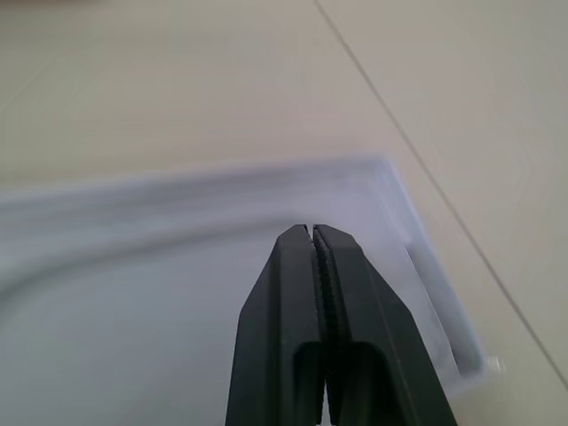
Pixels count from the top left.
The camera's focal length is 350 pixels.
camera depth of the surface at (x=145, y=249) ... 120 millimeters.
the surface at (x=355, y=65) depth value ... 231 millimeters.
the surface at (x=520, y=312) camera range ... 180 millimeters.
